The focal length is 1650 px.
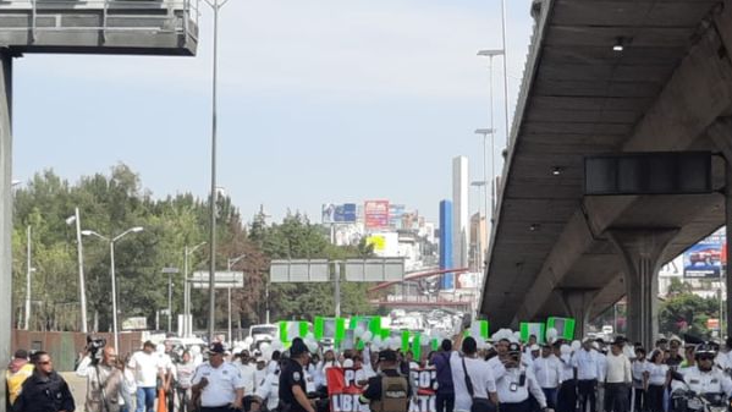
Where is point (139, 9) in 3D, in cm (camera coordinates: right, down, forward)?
(-359, -313, 2642)

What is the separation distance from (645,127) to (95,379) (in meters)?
23.5

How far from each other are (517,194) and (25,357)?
33.6 meters

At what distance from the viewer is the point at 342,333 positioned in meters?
48.0

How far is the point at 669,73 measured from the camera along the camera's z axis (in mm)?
36431

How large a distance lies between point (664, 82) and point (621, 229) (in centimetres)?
2764

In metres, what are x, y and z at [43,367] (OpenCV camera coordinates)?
(-3.88, 1.94, 20.00)

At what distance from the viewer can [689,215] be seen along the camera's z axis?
62.4 metres

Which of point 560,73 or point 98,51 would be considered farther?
point 560,73

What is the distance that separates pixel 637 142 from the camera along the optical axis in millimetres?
44804

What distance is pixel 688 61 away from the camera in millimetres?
34770

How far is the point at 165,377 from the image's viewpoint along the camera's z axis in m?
35.9

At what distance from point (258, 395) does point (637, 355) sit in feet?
62.2

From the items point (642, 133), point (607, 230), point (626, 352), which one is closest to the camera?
point (626, 352)

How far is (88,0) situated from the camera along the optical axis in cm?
2641

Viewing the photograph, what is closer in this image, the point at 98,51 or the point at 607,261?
the point at 98,51

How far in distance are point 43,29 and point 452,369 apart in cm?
1024

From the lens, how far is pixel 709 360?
17.7 m

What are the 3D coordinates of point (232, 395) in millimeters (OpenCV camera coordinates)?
(-1666, 2374, 20708)

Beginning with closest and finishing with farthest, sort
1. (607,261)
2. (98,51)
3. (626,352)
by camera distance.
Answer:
(98,51)
(626,352)
(607,261)

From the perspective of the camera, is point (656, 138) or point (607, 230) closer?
point (656, 138)

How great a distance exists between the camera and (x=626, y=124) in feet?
141

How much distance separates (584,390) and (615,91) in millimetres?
7298
